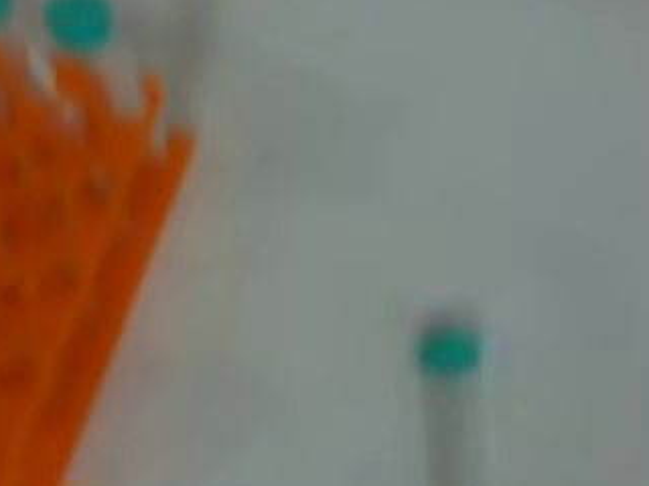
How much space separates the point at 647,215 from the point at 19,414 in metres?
0.242

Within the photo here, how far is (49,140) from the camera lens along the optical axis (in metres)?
0.456

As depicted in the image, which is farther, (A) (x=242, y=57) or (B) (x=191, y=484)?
(A) (x=242, y=57)

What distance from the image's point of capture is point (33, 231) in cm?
44.0

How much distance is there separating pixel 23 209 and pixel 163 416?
0.092 meters

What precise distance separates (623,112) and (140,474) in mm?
231

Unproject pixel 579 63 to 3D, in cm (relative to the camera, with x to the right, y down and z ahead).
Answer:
(10.0, -7.0, 50.0)

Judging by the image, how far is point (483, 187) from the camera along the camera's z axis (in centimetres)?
48.2

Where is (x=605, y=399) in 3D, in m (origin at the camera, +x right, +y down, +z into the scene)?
(0.100, 0.056, 0.446)

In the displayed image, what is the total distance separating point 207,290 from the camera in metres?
0.474

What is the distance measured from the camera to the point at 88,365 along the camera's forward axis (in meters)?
0.439

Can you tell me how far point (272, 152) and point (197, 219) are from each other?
0.133 feet

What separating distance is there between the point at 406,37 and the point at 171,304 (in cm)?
14.6

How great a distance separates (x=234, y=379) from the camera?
0.459 metres

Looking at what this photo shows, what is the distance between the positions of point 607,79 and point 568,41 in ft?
0.075

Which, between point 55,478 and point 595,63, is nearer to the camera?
point 55,478

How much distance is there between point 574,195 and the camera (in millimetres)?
478

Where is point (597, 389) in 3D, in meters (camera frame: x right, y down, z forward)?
(0.098, 0.053, 0.447)

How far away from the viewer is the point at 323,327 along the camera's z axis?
46.4 cm

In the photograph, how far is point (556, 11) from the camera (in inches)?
20.08
